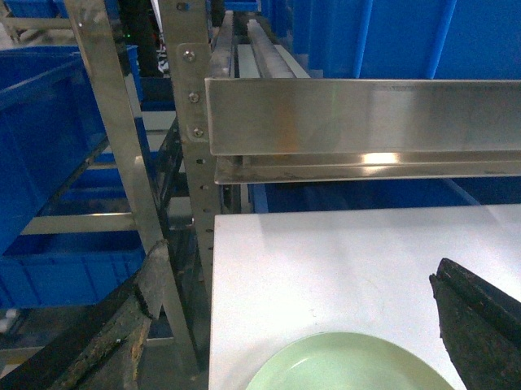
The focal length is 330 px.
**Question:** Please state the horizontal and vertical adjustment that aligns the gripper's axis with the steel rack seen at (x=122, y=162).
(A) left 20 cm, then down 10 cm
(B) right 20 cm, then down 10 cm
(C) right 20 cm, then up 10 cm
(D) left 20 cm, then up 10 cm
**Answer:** A

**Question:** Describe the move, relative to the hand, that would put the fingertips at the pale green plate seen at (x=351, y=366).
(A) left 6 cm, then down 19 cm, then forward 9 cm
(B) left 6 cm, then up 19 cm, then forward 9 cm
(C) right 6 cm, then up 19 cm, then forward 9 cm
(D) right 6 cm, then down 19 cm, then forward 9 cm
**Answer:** D

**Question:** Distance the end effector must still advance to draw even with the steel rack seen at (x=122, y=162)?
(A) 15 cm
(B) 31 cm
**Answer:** B

